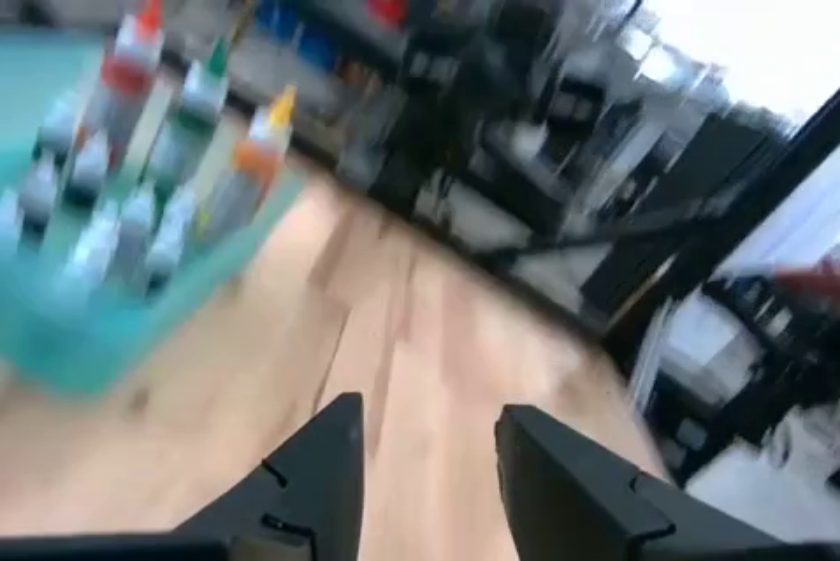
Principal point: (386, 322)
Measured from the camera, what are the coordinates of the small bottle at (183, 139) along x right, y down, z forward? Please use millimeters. -138, -124, 388
